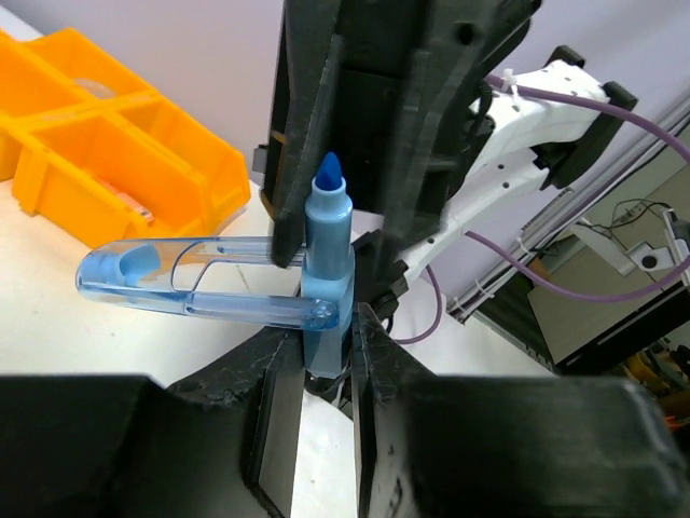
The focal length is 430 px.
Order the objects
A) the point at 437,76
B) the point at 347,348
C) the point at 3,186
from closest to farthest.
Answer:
the point at 347,348 < the point at 437,76 < the point at 3,186

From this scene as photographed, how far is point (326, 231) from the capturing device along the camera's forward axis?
9.5cm

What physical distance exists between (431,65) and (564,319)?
12.911ft

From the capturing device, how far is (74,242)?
0.426 meters

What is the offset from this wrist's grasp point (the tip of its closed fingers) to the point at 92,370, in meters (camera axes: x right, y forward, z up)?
(-0.205, 0.200, -0.073)

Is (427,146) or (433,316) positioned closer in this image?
(427,146)

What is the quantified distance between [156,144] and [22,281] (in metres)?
0.206

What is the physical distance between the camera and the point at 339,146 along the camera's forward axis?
0.540ft

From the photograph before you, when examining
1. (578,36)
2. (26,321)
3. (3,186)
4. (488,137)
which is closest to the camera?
(488,137)

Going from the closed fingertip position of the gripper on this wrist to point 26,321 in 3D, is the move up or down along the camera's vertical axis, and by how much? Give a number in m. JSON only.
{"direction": "down", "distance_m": 0.031}

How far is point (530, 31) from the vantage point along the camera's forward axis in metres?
0.592

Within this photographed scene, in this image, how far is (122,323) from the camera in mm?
396

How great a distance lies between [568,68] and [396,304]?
286 mm

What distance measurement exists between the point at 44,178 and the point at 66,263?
82 mm

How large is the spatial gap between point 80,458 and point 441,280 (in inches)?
32.20

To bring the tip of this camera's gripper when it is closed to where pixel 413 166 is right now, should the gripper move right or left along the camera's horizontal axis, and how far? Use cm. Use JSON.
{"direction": "right", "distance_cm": 2.3}

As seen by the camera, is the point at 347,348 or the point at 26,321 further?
the point at 26,321

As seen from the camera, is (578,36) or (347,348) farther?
(578,36)

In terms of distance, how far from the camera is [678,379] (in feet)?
11.476

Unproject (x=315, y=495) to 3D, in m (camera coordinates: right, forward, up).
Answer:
(-0.024, 0.344, -0.190)

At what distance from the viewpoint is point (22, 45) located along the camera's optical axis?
465 mm

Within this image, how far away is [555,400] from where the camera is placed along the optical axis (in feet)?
0.108

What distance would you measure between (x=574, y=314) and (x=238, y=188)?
3608 mm

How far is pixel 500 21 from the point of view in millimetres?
215

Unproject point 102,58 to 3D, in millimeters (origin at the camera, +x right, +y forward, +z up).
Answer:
(-326, 564, 274)

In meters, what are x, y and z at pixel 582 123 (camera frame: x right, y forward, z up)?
(0.226, 0.398, 0.132)

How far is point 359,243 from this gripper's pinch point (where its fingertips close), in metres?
0.331
